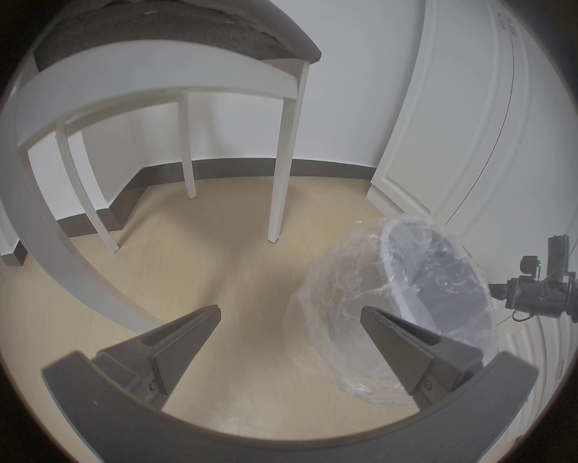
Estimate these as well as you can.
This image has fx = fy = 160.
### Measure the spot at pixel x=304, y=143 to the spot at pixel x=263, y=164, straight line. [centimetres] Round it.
About 22 cm apart.

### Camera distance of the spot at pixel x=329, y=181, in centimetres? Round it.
About 81 cm from the camera.

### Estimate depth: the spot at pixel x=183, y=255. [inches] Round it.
It's about 14 in away.

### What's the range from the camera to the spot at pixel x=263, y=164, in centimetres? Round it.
Roughly 69 cm from the viewpoint.

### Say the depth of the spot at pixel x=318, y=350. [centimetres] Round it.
It's roughly 26 cm from the lens.

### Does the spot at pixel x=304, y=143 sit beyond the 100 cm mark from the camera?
No.

